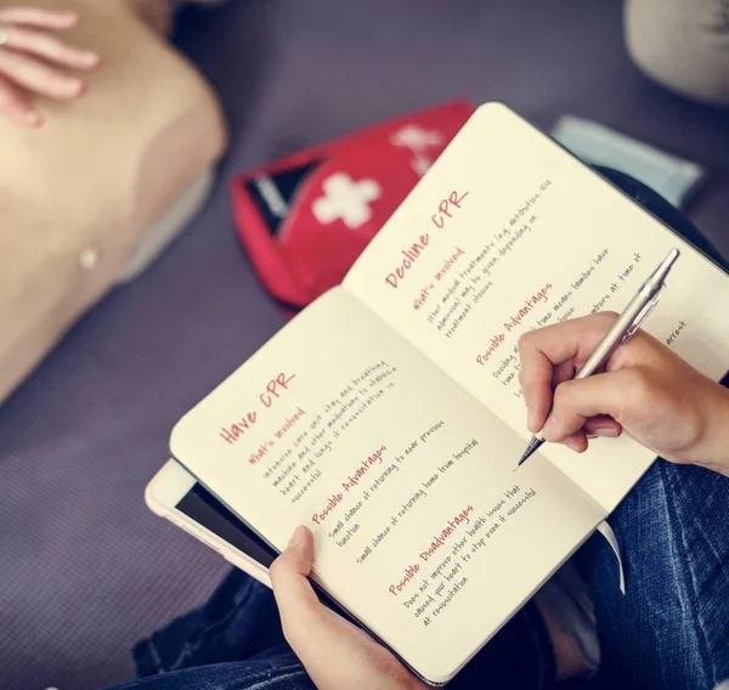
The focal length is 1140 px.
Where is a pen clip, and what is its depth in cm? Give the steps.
Pixel: (642, 317)
Edge pixels: (621, 344), (660, 292)
Span in the image = √((660 - 621)² + (344 - 292)²) = 65 px
Physical span ≈ 3.1 cm
Distance = focal length · physical span / span in the image = 1140 · 3.1 / 65 = 54.4 cm
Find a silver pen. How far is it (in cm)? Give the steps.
Pixel: (621, 329)
Edge pixels: (516, 465), (677, 249)
Span in the image = √((677 - 516)² + (465 - 249)²) = 269 px
Physical span ≈ 12.8 cm
Distance = focal length · physical span / span in the image = 1140 · 12.8 / 269 = 54.2 cm
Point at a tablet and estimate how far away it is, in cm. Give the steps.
Pixel: (208, 520)
Edge pixels: (154, 476), (270, 581)
Span in the image = √((270 - 154)² + (581 - 476)²) = 156 px
Physical span ≈ 8.5 cm
Distance = focal length · physical span / span in the image = 1140 · 8.5 / 156 = 62.1 cm
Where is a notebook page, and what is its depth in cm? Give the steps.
Pixel: (386, 482)
Edge pixels: (241, 369), (529, 595)
Span in the image = √((529 - 241)² + (595 - 369)²) = 366 px
Physical span ≈ 19.2 cm
Distance = focal length · physical span / span in the image = 1140 · 19.2 / 366 = 59.8 cm
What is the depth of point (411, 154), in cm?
93.1
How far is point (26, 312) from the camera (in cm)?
79.1
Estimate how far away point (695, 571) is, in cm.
59.6
